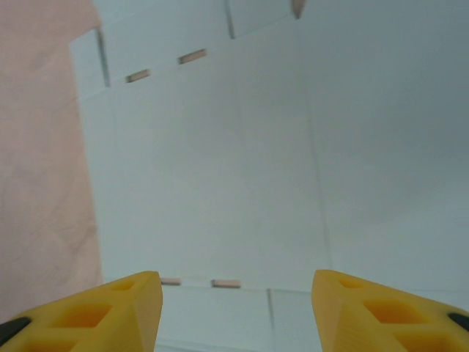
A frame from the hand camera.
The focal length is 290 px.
The blue card @ (242,161): still ahead of the fingertips after they advance 2 inches in the direction they face?
Answer: Yes
How far to the side of the end effector does the blue card @ (242,161) lie?
Answer: 0.2 inches right
